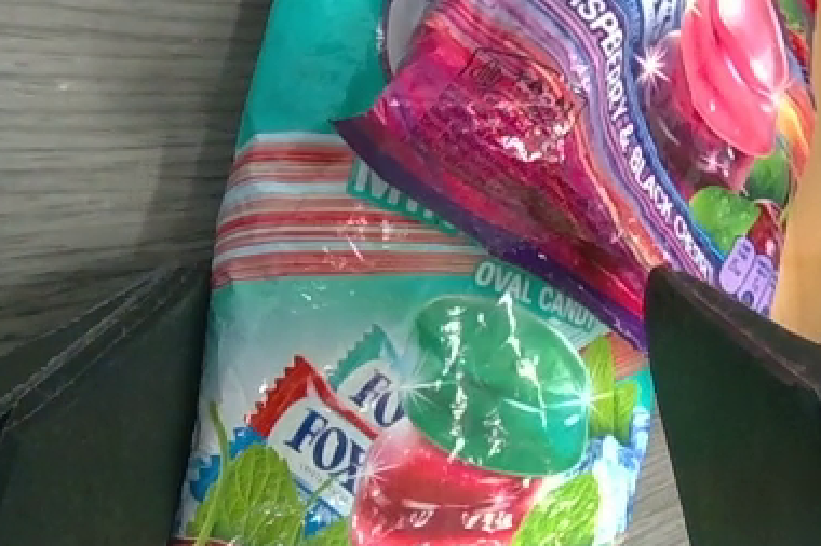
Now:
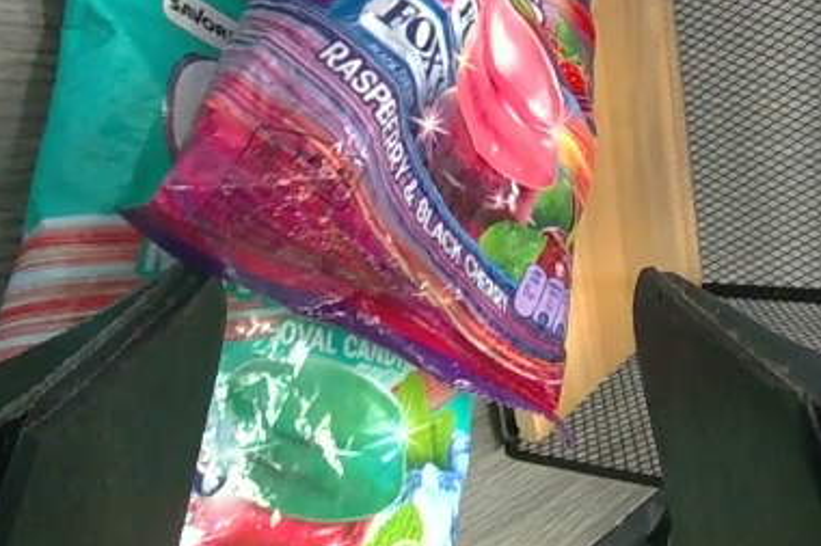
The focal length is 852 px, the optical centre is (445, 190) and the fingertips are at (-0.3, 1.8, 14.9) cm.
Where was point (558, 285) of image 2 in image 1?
[767, 264]
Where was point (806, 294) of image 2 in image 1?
out of view
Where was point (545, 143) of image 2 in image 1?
[764, 108]
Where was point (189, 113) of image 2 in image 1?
[403, 36]
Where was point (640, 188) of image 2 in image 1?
out of view
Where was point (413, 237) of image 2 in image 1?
[625, 186]
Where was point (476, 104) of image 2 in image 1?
[697, 54]
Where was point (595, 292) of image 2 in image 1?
[798, 275]
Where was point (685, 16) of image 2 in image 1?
out of view
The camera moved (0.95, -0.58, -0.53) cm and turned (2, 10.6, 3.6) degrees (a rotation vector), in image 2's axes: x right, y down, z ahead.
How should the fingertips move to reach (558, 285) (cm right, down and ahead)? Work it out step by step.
Match in image 1: (767, 264)
Lens distortion: small
With the camera's turn undone = (767, 264) rotated by (-2, -10.6, -3.6) degrees = (602, 275)
Parallax in x = 602 - 558 = 44 px
Pixels from centre = 602 - 445 = 157 px
Depth = (focal length * move right - pixels from centre * move ahead) / parallax = (852 * 0.95 - 157 * (-0.53)) / 44 = (809.4 - (-83.21)) / 44 = 892.61 / 44 = 20.3 cm
Right of the camera = (x - centre x) * depth / focal length = (558 - 445) * 20.3 / 852 = 2.7 cm
Down from the camera = (y - centre y) * depth / focal length = (285 - 190) * 20.3 / 852 = 2.3 cm
From the fingertips = (right, down, depth) - fingertips = (2.7, 2.3, 20.3) - (-0.3, 1.8, 14.9) = (3.0, 0.5, 5.4) cm
Between the fingers? no
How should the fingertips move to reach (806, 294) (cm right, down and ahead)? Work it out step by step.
Match in image 1: out of view, so can't triangulate
Depth ~ 35.2 cm
Right of the camera ~ 15.1 cm
Down from the camera ~ 4.3 cm
From the fingertips = (right, down, depth) - fingertips = (15.1, 4.3, 35.2) - (-0.3, 1.8, 14.9) = (15.4, 2.5, 20.3) cm
Between the fingers? no
